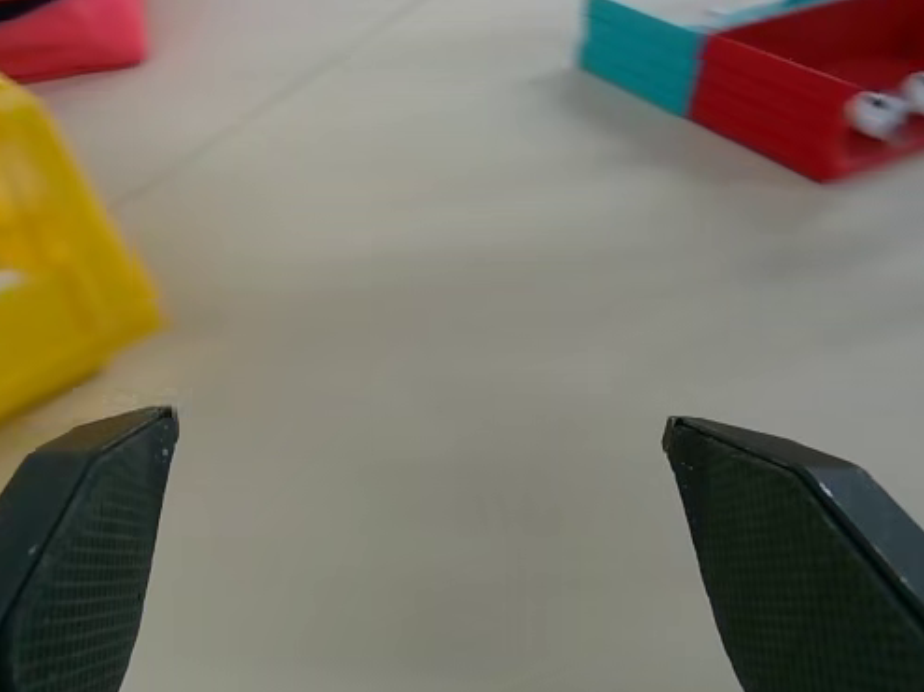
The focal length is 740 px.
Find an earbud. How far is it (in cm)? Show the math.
Location: (876, 116)
Opposite edges: (869, 136), (883, 93)
Size in pixels = √((883 - 869)² + (136 - 93)²) = 45 px
Physical size ≈ 1.8 cm
Depth = focal length · physical size / size in pixels = 740 · 1.8 / 45 = 29.6 cm
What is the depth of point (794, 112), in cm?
29.1
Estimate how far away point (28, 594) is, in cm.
6.1
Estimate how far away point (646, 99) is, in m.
0.361
